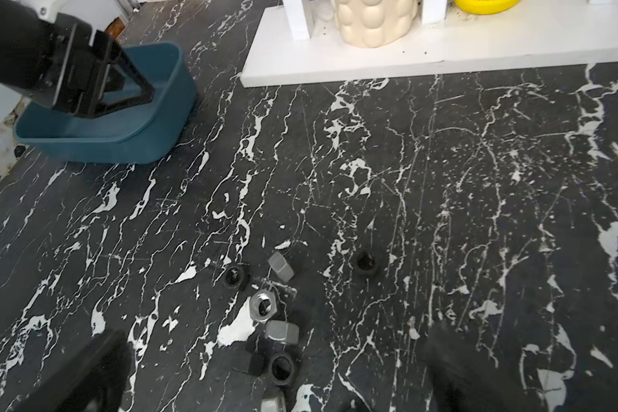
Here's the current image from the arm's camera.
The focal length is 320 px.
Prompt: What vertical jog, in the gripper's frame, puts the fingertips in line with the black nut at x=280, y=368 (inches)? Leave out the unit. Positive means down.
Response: 6

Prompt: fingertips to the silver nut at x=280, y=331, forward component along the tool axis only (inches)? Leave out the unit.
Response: 4

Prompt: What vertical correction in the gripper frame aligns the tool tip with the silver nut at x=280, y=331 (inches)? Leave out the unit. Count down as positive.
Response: 5

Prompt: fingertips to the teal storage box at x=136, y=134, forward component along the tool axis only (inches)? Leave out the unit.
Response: 11

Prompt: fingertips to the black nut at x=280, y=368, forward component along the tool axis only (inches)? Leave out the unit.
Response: 4

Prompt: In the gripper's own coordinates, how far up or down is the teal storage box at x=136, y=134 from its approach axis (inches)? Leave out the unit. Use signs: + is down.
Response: 2

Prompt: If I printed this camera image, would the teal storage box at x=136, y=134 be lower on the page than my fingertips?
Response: Nope

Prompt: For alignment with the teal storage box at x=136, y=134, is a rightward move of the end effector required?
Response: Nope

